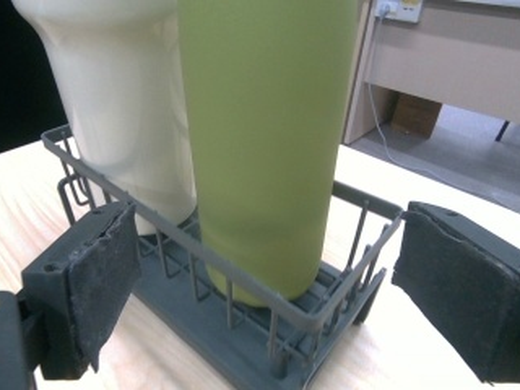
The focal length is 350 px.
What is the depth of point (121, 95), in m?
0.187
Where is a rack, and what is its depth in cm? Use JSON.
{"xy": [260, 353], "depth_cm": 21.1}
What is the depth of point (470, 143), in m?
1.933
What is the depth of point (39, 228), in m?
0.325
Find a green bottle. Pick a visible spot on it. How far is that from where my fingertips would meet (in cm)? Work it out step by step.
Where the fingertips would meet: pixel (263, 215), depth ≈ 11.2 cm
Green bottle: pixel (267, 47), depth ≈ 11.6 cm
Forward = object depth - fingertip depth = 11.6 - 11.2 = 0.4 cm
Right of the fingertips ≈ 0.2 cm
Down from the fingertips ≈ -5.5 cm
Total distance = √(forward² + right² + down²) = √(0.4² + 0.2² + (-5.5)²) = 5.5 cm
